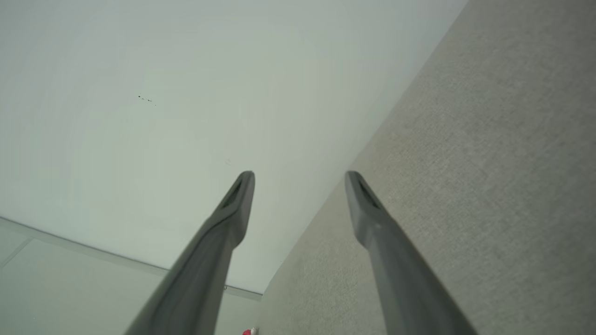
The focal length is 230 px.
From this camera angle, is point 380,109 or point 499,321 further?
point 380,109

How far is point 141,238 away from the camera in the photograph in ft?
2.906

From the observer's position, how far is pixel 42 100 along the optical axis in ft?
1.869

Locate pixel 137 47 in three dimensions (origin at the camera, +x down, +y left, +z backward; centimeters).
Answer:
(-26.9, 36.4, -50.9)

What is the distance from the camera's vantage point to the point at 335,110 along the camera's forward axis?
570 mm

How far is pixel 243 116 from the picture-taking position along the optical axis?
596 millimetres

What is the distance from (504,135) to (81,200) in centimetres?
112.2

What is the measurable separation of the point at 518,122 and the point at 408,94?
20.3cm

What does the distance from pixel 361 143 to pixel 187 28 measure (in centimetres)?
49.0

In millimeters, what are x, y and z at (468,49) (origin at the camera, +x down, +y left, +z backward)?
(-132, -197, -253)

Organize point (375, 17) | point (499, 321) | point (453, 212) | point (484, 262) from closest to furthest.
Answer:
point (499, 321)
point (484, 262)
point (453, 212)
point (375, 17)

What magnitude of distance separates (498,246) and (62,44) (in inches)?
33.29

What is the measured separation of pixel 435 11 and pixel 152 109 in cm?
69.2

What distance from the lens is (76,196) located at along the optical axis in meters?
0.773

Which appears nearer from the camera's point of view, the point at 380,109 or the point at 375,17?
the point at 375,17

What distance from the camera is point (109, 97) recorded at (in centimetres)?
57.4

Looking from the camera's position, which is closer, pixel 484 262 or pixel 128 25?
pixel 484 262

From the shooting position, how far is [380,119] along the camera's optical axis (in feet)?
1.881

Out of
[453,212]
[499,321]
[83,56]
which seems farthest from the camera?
[83,56]

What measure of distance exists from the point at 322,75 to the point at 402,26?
0.190 metres

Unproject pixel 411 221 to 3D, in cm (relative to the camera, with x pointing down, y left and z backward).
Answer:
(5.8, -11.7, -22.9)

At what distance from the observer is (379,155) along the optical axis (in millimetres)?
351

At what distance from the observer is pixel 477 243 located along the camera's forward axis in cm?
16.4
